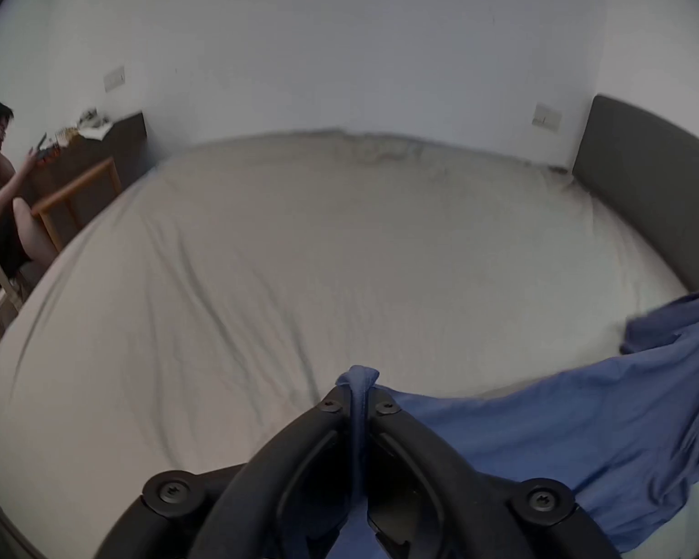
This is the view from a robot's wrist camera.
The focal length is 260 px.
* **the surface at (424,93) camera depth:** 33.9 inches.
* **the surface at (294,122) camera range:** 38.2 inches.
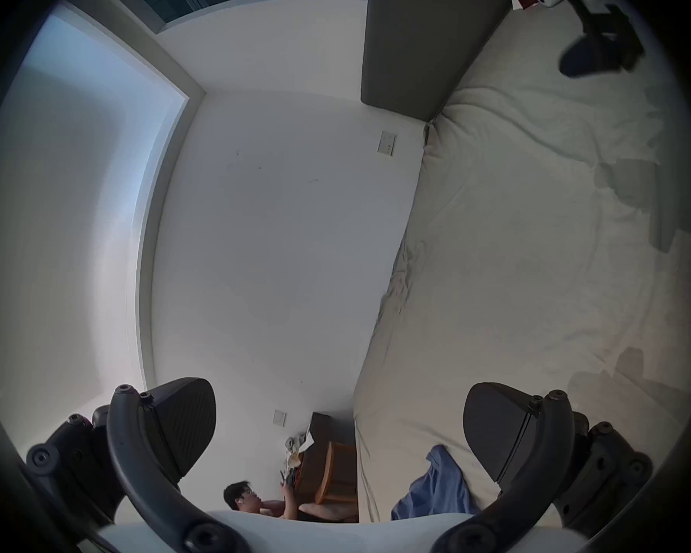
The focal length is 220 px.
* **the surface at (412,110) camera depth:** 43.5 inches.
* **the surface at (417,228) camera range:** 42.4 inches.
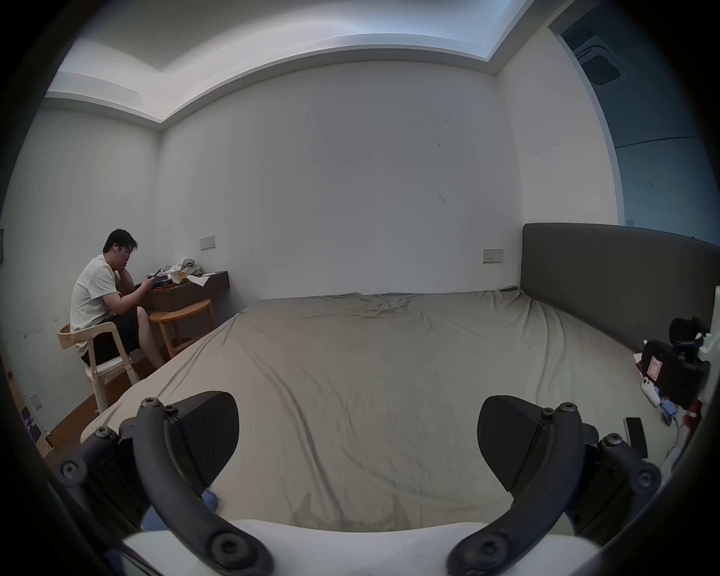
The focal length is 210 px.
* **the surface at (395,289) camera depth:** 56.3 inches.
* **the surface at (464,167) camera range:** 47.2 inches.
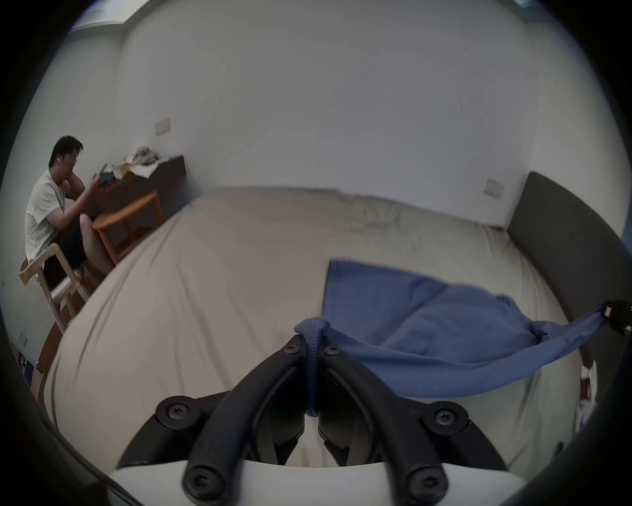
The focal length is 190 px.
* **the surface at (224,266) camera depth:** 19.2 inches.
* **the surface at (197,260) camera range:** 19.7 inches.
